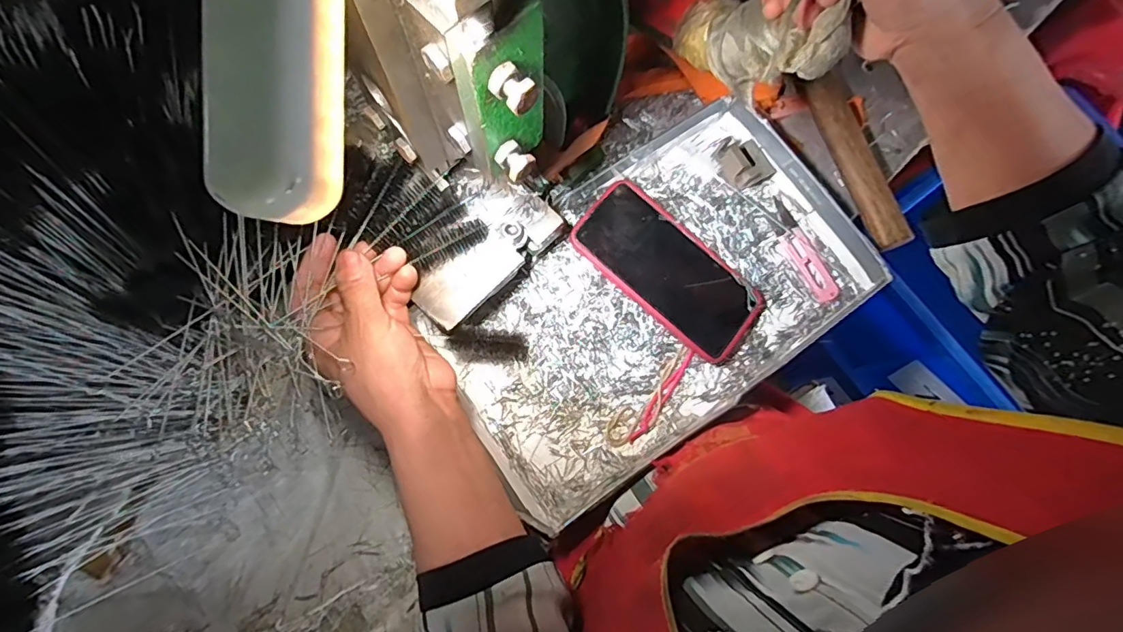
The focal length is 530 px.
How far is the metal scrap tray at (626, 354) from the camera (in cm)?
42.8
